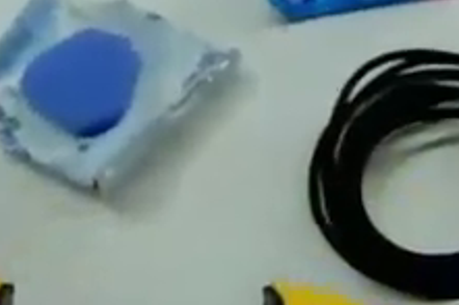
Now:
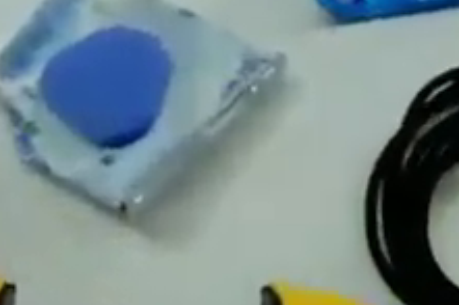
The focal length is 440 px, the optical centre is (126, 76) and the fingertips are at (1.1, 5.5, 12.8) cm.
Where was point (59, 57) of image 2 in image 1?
[38, 58]
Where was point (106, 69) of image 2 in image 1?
[82, 68]
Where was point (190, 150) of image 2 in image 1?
[154, 133]
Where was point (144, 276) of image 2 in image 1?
[116, 250]
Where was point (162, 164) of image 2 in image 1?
[131, 147]
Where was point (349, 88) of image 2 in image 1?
[297, 78]
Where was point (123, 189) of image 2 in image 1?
[96, 169]
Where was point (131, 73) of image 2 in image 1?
[104, 72]
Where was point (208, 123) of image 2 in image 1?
[171, 109]
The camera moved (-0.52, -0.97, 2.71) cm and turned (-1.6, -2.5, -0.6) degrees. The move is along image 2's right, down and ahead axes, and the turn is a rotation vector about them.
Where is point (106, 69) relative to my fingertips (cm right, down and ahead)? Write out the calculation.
Match in image 1: (82, 68)
Lens distortion: small
Without the rotation = (82, 68) rotated by (1.6, 2.5, 0.6) degrees = (101, 55)
Disparity in y = 55 - 69 = -14 px
Pixels from centre = 55 - 76 = -21 px
Depth = (focal length × move down - pixels from centre × move ahead) / disparity = (440 × (-0.97) - (-21) × 2.71) / (-14) = (-426.8 - (-56.91)) / (-14) = -369.89 / (-14) = 26.4 cm
Right of the camera = (x - centre x) × depth / focal length = (106 - 126) × 26.4 / 440 = -1.2 cm
Down from the camera = (y - centre y) × depth / focal length = (69 - 76) × 26.4 / 440 = -0.4 cm
From the fingertips = (right, down, depth) - fingertips = (-1.2, -0.4, 26.4) - (1.1, 5.5, 12.8) = (-2.3, -5.9, 13.6) cm
Is that point where the fingertips would close? no
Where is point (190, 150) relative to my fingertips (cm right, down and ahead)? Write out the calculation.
Match in image 1: (154, 133)
Lens distortion: small
Without the rotation = (154, 133) rotated by (1.6, 2.5, 0.6) degrees = (173, 121)
Disparity in y = 121 - 150 = -29 px
Pixels from centre = 121 - 76 = 45 px
Depth = (focal length × move down - pixels from centre × move ahead) / disparity = (440 × (-0.97) - 45 × 2.71) / (-29) = (-426.8 - 121.95) / (-29) = -548.75 / (-29) = 18.9 cm
Right of the camera = (x - centre x) × depth / focal length = (190 - 126) × 18.9 / 440 = 2.7 cm
Down from the camera = (y - centre y) × depth / focal length = (150 - 76) × 18.9 / 440 = 3.2 cm
From the fingertips = (right, down, depth) - fingertips = (2.7, 3.2, 18.9) - (1.1, 5.5, 12.8) = (1.6, -2.3, 6.1) cm
Is that point where the fingertips would close? no
